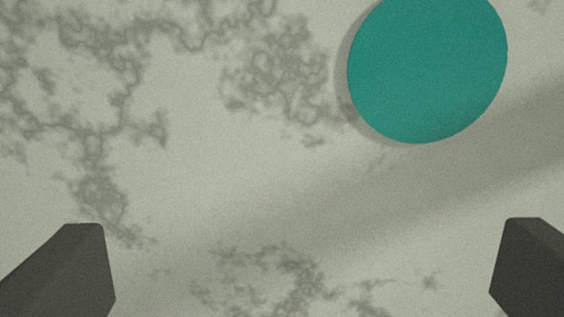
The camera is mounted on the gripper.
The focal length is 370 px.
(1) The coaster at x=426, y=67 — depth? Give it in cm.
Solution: 21.5 cm or so.
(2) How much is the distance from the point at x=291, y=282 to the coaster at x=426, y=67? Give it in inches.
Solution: Roughly 6.8 in in a straight line.
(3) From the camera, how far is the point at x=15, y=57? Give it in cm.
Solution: The point at x=15, y=57 sits about 21.5 cm away.
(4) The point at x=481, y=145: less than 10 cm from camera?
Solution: No.
